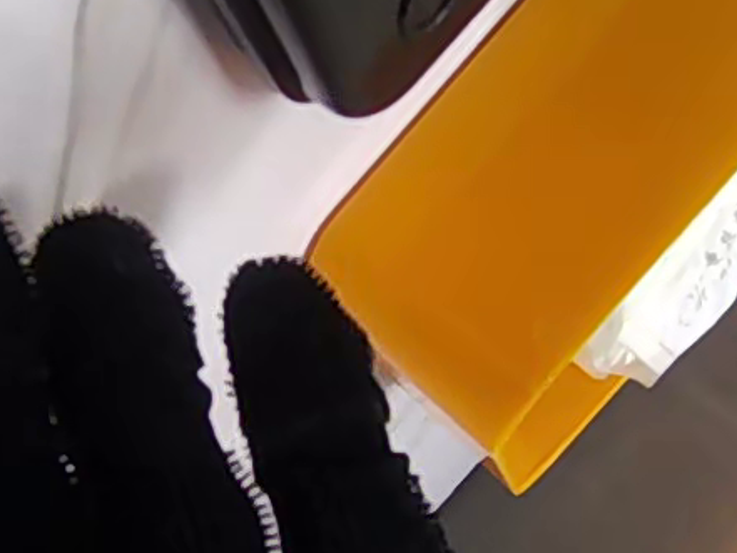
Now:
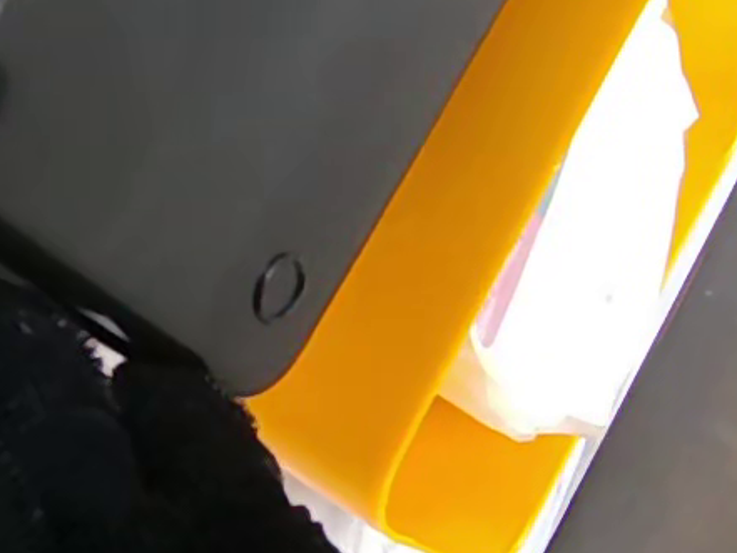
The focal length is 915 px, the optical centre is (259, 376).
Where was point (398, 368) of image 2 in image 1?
[561, 304]
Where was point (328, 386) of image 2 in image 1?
[481, 305]
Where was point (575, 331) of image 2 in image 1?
[678, 286]
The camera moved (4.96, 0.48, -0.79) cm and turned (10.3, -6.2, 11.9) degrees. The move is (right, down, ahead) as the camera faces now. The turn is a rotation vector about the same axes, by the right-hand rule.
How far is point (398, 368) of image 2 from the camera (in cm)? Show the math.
Match in image 1: (561, 304)
Lens distortion: small
With the camera's turn undone = (561, 304) rotated by (-10.3, 6.2, -11.9) degrees = (668, 395)
Disparity in x = 668 - 398 = 270 px
Pixels from centre = 668 - 259 = 409 px
Depth = (focal length * move right - pixels from centre * move ahead) / disparity = (915 * 4.96 - 409 * (-0.79)) / 270 = (4538.4 - (-323.11)) / 270 = 4861.51 / 270 = 18.0 cm
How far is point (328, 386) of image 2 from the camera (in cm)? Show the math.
Match in image 1: (481, 305)
Lens distortion: small
With the camera's turn undone = (481, 305) rotated by (-10.3, 6.2, -11.9) degrees = (585, 413)
Disparity in x = 585 - 328 = 257 px
Pixels from centre = 585 - 259 = 326 px
Depth = (focal length * move right - pixels from centre * move ahead) / disparity = (915 * 4.96 - 326 * (-0.79)) / 257 = (4538.4 - (-257.54)) / 257 = 4795.94 / 257 = 18.7 cm
